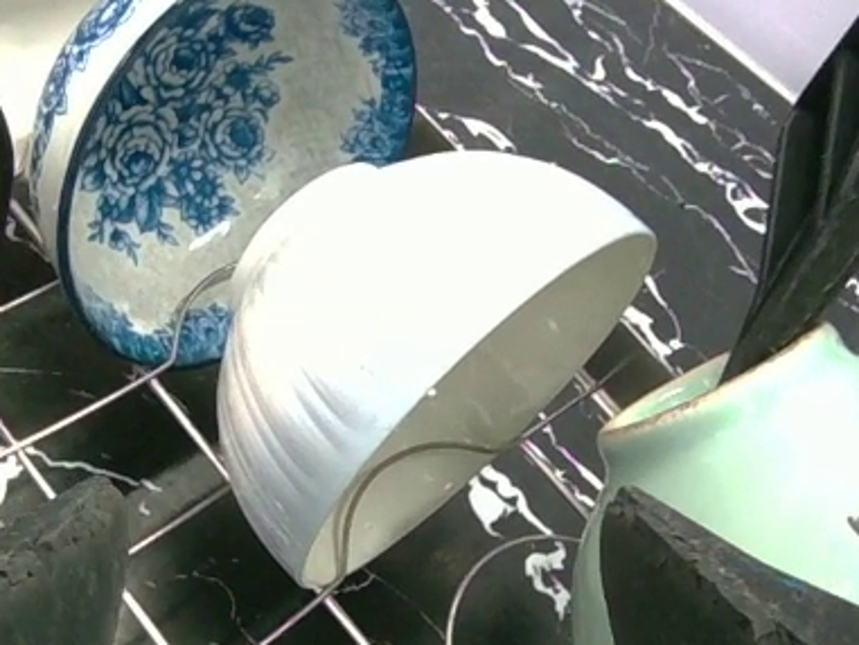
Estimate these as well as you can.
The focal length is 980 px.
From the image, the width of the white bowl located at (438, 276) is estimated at 4.0 inches.
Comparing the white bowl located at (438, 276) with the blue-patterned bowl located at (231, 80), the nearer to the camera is the white bowl.
